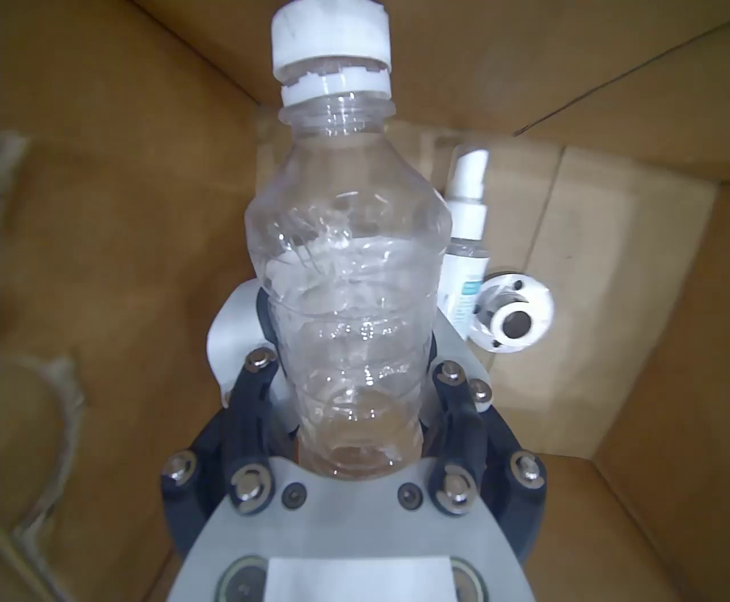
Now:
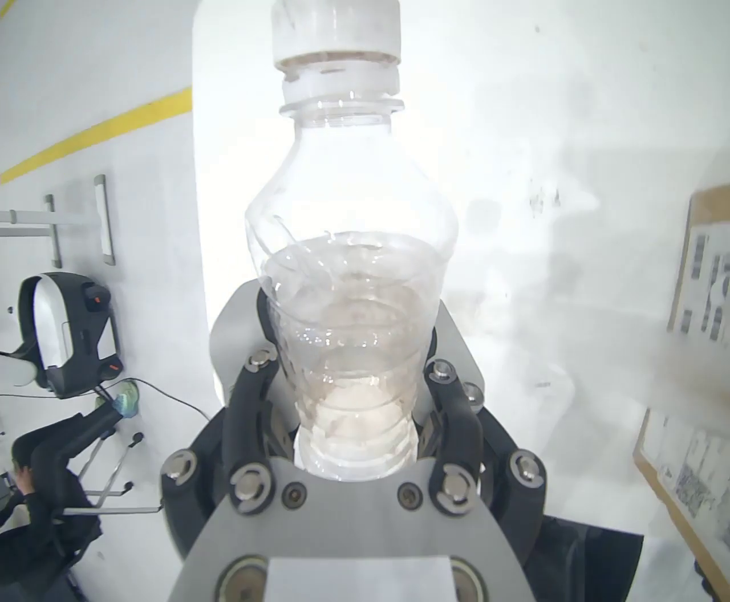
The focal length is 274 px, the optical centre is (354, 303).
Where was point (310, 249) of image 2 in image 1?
moved
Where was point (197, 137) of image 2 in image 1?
out of view
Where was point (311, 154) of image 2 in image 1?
moved
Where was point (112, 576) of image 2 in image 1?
out of view
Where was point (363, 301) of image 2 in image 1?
moved
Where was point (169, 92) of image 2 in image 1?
out of view
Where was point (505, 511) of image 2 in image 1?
on the gripper
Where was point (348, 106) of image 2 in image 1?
moved
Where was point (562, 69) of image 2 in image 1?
out of view
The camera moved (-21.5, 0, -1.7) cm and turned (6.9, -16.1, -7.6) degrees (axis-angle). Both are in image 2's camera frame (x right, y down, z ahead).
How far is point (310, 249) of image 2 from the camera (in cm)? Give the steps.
Match in image 1: it moved, so can't triangulate
Estimated depth ≈ 7.3 cm
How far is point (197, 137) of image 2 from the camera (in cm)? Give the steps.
Match in image 1: out of view, so can't triangulate
Estimated depth ≈ 34.7 cm
